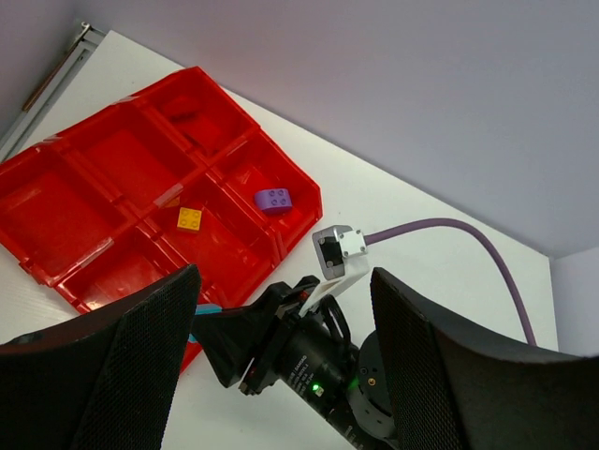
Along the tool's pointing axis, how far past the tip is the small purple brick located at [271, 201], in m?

Around 0.326 meters to go.

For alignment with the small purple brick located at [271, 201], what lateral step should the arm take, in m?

About 0.041 meters to the left, I think.

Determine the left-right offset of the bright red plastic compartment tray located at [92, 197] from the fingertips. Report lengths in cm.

Looks like 26.6 centimeters to the left.

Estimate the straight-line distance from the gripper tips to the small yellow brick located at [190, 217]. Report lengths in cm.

Close to 42.4 centimeters.

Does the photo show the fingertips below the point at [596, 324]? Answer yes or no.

No.

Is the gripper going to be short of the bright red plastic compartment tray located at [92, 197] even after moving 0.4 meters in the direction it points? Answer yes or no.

no

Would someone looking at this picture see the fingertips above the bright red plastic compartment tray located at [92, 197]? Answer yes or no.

No.

